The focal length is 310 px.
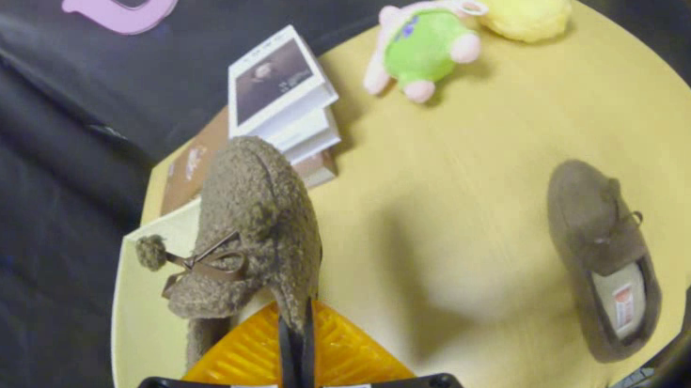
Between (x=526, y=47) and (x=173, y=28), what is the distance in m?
0.809

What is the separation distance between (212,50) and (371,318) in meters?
0.819

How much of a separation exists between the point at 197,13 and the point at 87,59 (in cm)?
39.0

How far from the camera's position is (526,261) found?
27.7 cm

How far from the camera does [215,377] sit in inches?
3.07

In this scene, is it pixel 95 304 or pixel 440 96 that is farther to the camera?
pixel 95 304

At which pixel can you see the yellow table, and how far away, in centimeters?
(472,210), 33.1 centimeters

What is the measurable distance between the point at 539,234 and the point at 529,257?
0.099 feet

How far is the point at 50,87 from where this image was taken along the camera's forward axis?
1.903 ft

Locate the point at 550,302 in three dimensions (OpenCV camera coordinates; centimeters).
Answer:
(21.5, 12.6, 24.5)

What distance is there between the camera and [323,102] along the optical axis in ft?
1.319

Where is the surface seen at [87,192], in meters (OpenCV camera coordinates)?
(-0.754, 0.001, 0.680)

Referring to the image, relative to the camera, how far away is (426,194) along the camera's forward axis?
0.367 meters

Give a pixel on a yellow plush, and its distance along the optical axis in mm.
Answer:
(519, 4), 305 mm

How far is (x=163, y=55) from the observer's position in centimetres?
67.2

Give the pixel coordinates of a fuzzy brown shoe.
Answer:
[251, 229]

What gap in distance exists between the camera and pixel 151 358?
11.03 inches

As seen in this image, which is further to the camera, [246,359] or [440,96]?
[440,96]

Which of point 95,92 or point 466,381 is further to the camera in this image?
point 95,92

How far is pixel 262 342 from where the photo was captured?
10.5 centimetres
